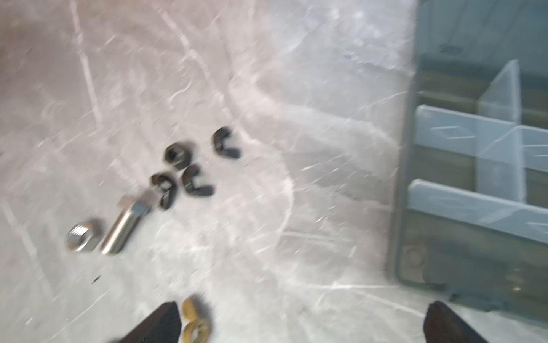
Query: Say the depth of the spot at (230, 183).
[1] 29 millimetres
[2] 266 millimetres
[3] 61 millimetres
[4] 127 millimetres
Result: 2
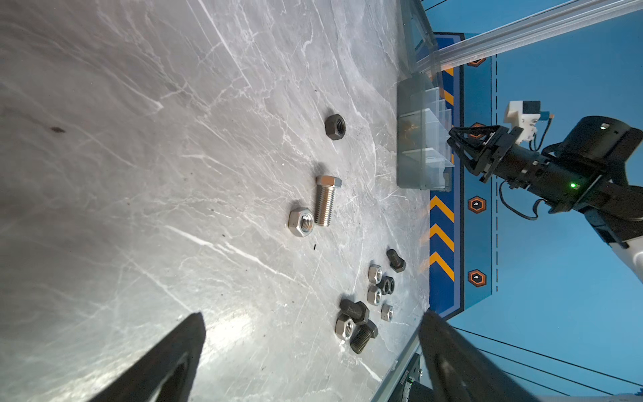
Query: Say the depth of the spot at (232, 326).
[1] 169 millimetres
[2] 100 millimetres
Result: 1
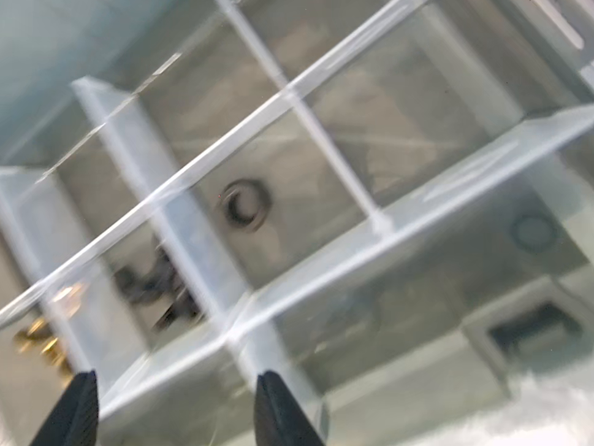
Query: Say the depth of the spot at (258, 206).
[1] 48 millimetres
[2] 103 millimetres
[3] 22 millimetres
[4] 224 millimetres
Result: 4
